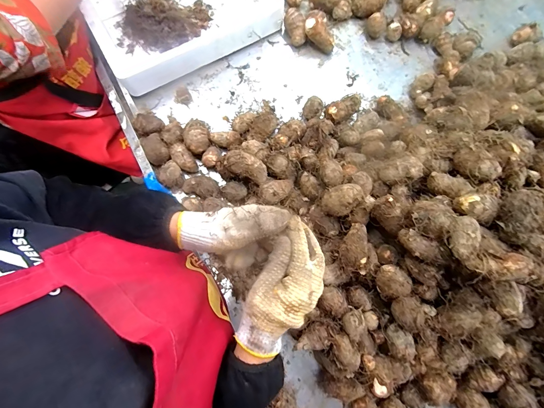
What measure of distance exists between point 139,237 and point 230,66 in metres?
0.452

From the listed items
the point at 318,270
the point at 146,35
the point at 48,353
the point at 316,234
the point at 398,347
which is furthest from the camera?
the point at 146,35

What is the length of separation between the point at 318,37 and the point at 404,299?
54.0 centimetres

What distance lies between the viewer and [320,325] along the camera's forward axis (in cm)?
42.4

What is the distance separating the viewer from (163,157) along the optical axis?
515 millimetres

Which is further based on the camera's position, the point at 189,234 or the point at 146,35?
the point at 146,35

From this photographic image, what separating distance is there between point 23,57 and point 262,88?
0.405 m

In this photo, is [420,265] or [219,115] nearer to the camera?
[420,265]

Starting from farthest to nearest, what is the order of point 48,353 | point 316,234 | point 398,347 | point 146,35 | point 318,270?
point 146,35, point 316,234, point 398,347, point 318,270, point 48,353

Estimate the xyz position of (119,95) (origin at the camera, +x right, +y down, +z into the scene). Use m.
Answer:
(-0.329, -0.233, 0.569)

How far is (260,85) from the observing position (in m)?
0.595

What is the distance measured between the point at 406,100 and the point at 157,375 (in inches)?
25.82

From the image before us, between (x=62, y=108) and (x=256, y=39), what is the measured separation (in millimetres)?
442

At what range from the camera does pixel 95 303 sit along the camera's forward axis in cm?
21.7

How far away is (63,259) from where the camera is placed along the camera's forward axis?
222 mm

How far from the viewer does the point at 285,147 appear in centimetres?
50.8

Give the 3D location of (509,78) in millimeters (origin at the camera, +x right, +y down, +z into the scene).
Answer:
(503, -266, 560)

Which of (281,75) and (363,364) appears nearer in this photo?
(363,364)

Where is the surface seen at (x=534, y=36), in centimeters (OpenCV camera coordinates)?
(57.3, -36.6, 57.8)

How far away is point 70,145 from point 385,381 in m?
0.782

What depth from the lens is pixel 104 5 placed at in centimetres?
59.9

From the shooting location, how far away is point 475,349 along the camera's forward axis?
0.389m

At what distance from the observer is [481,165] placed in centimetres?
37.6
